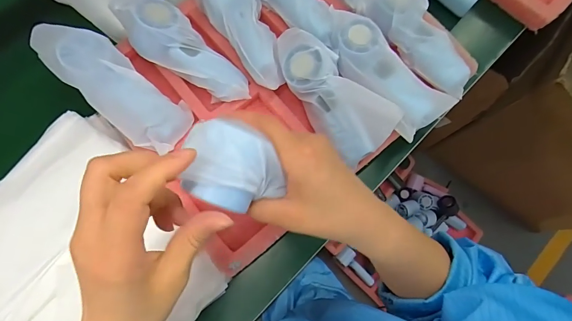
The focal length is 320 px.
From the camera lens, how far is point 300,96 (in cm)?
39.7

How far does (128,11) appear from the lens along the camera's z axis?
377 millimetres

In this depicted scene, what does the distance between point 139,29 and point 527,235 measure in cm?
127.1

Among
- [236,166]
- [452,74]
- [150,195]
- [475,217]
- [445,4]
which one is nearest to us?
[150,195]

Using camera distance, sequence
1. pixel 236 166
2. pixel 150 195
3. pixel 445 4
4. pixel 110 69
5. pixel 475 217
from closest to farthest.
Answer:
pixel 150 195 → pixel 236 166 → pixel 110 69 → pixel 445 4 → pixel 475 217

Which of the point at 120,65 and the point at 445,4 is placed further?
the point at 445,4

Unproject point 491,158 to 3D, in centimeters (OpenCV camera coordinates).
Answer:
(59.2, -0.6, 93.4)

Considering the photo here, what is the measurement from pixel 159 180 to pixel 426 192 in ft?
3.47

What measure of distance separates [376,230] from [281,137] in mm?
102

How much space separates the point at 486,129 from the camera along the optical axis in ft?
2.93

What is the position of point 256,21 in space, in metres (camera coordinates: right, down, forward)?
(-0.037, -0.174, 0.407)

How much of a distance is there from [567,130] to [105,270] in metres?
0.82

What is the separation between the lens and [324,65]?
37.5cm

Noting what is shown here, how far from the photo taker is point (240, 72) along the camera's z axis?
1.373 feet

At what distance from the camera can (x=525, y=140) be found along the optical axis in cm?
78.3

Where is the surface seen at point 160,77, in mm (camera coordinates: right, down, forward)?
(-170, -112, 441)

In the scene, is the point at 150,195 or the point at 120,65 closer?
the point at 150,195

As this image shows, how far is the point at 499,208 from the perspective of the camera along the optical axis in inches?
41.26

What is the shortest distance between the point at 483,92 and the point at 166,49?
74.8 centimetres

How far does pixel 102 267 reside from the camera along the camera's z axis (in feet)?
0.58

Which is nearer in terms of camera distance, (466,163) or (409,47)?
(409,47)

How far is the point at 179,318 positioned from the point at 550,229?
4.017ft

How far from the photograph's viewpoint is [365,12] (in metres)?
0.43
